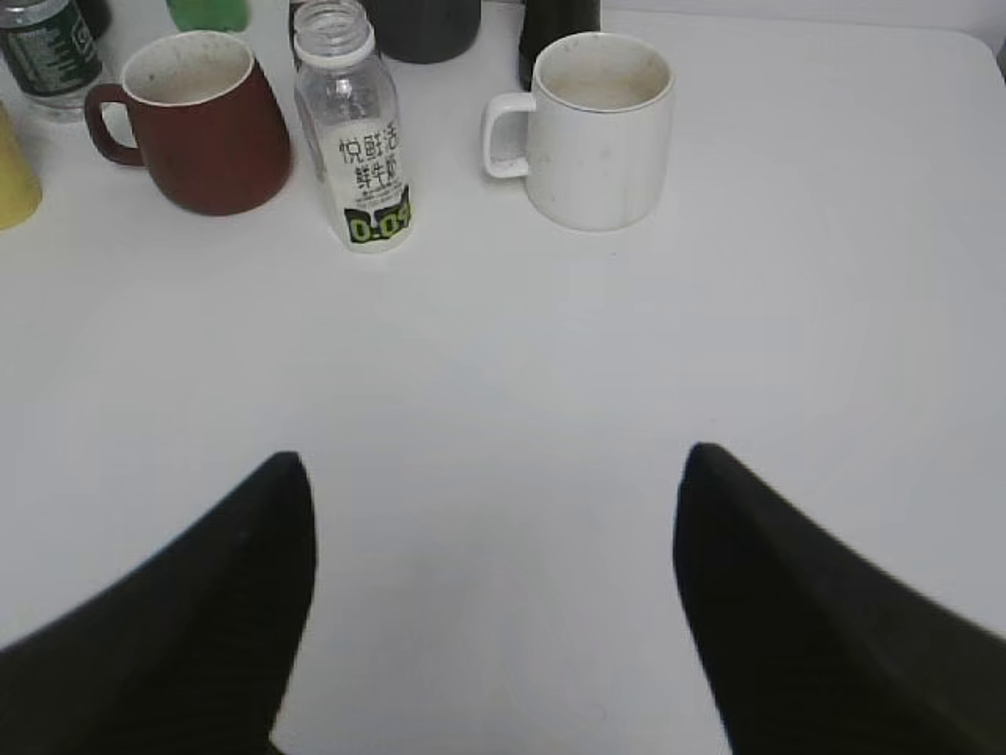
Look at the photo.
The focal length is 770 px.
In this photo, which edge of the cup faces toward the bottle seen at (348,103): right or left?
left

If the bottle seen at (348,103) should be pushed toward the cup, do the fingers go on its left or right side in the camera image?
left

